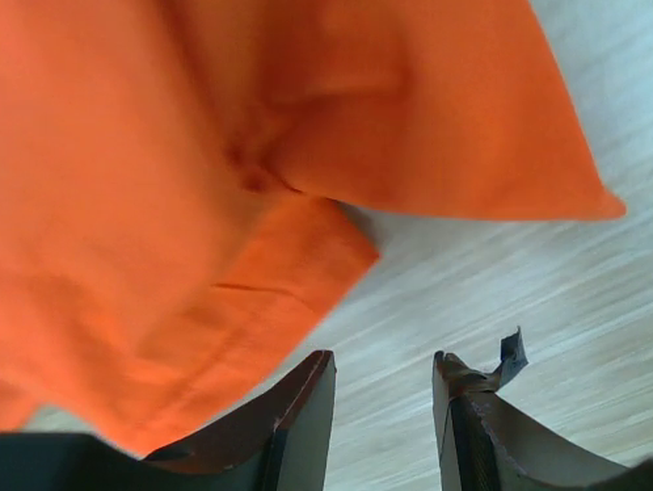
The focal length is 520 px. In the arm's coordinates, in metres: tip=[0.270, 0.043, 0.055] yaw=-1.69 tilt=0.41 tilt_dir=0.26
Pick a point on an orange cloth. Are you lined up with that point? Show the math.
Orange cloth: at (163, 137)
Going straight down, the gripper lands at: (405, 289)
Gap right in the picture ≈ -0.079 m
Gap up in the picture ≈ 0.055 m
Picture right, in the arm's axes = (cos(yaw), sin(yaw)) = (cos(-1.69), sin(-1.69)) = (-0.119, -0.993)
Picture up, in the arm's axes = (-sin(yaw), cos(yaw)) = (0.993, -0.119)
Move = gap right × picture right + gap up × picture up = -0.079 × (-0.119, -0.993) + 0.055 × (0.993, -0.119) = (0.064, 0.072) m
New position = tip + move = (0.270, 0.043) + (0.064, 0.072) = (0.334, 0.115) m
Length of the move = √(0.064² + 0.072²) = 0.096 m
Lined up (within 0.02 m)? 0.096 ≥ 0.02, so no
